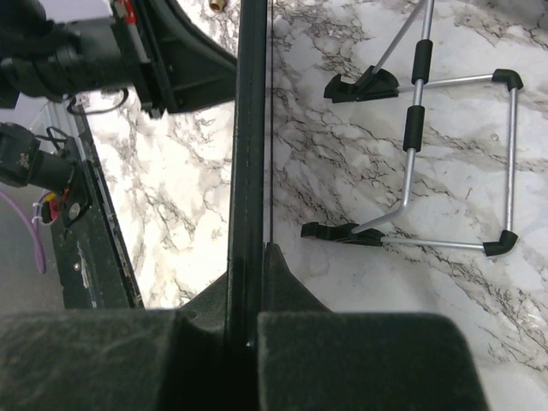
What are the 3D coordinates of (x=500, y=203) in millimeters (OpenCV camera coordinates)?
(176, -3, 262)

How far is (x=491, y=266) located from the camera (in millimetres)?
253

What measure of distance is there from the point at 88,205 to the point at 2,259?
0.964 feet

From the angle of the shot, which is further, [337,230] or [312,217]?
[312,217]

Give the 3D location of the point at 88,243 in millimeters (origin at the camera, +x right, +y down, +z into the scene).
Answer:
(-300, 58, 534)

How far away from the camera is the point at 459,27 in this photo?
0.318 m

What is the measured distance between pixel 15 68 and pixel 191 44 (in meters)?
0.140

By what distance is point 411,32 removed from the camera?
1.126 ft

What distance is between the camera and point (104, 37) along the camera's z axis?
0.863 ft

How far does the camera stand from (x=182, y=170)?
0.466m

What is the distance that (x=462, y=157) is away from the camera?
28.5 centimetres

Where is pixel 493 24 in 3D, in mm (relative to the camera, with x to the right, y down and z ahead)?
(198, -166, 302)

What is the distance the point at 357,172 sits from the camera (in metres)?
0.332

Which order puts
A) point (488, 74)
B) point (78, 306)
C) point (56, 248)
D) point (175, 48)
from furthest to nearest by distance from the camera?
point (56, 248)
point (78, 306)
point (488, 74)
point (175, 48)

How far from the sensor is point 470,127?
0.289 meters

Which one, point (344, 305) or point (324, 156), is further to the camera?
point (324, 156)

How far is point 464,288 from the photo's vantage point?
0.259m

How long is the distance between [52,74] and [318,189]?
256mm

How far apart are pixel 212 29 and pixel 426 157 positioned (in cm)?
40.0

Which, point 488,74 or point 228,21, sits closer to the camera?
point 488,74

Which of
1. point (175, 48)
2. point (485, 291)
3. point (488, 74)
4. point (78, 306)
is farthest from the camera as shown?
point (78, 306)

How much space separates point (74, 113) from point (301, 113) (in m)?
0.516

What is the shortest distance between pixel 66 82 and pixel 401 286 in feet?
1.077
